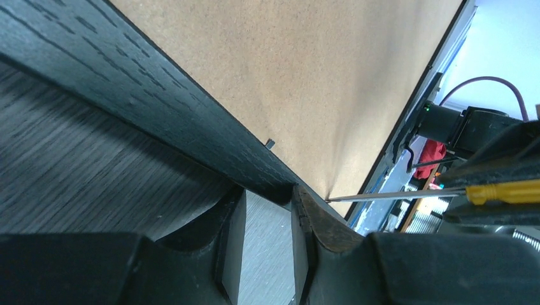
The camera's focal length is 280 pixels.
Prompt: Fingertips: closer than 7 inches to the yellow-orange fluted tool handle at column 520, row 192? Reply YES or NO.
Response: YES

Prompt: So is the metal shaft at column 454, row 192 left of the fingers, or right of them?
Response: right

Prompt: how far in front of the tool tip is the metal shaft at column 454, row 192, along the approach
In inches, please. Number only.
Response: 0.3

